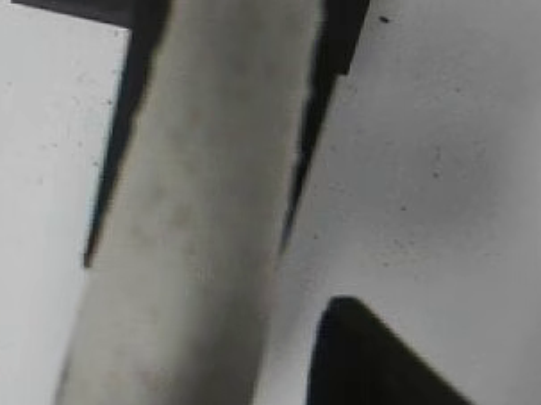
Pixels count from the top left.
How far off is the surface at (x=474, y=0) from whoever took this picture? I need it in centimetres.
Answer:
20.3 cm
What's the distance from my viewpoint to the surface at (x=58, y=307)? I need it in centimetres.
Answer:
22.8 cm
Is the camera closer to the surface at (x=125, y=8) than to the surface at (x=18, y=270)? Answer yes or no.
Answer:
yes
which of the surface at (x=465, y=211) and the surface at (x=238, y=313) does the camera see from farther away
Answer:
the surface at (x=465, y=211)
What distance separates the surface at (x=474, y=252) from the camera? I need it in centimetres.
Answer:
23.0 cm
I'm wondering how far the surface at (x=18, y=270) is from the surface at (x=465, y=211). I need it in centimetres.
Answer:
11.4 cm
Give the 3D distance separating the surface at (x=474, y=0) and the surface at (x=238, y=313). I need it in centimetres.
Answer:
14.8 cm
